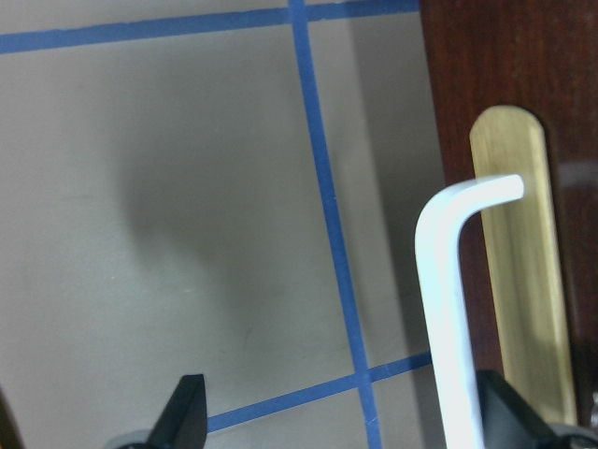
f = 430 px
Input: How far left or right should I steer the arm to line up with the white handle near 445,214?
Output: It's 3.3 centimeters right.
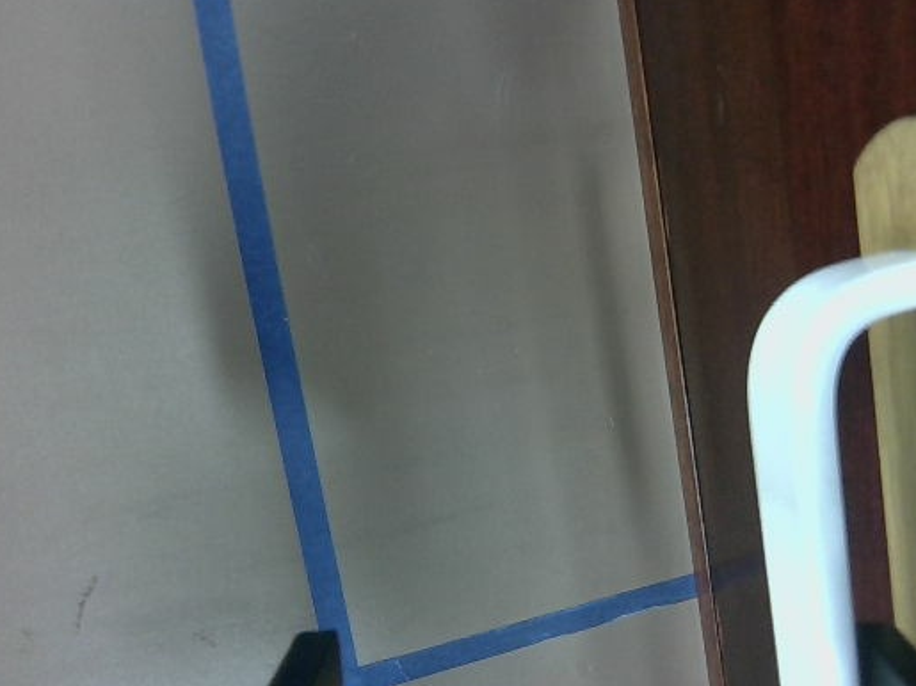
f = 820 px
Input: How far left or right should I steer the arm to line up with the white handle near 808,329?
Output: It's 3.7 centimeters right.
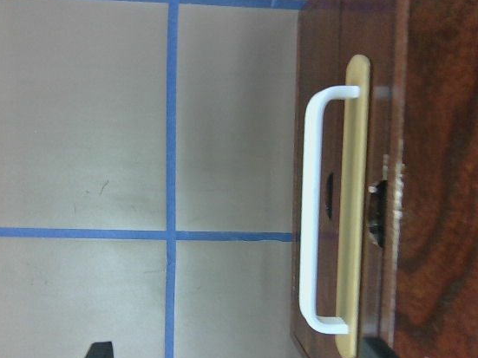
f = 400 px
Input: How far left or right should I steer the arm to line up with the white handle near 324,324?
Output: It's 7.0 centimeters right.
